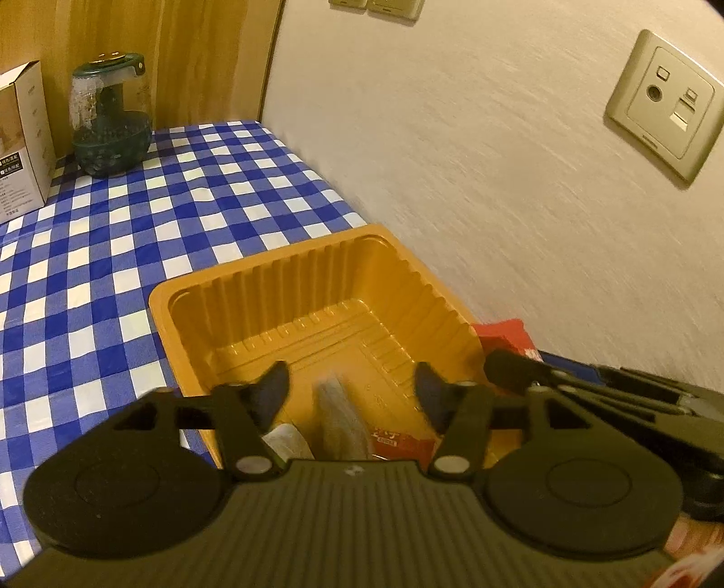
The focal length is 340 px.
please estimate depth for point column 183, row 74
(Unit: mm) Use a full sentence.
The picture puts point column 183, row 74 at a depth of 417 mm.
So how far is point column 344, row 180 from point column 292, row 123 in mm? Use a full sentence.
Point column 292, row 123 lies at a distance from point column 344, row 180 of about 164 mm.
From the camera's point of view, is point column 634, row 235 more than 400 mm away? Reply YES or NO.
NO
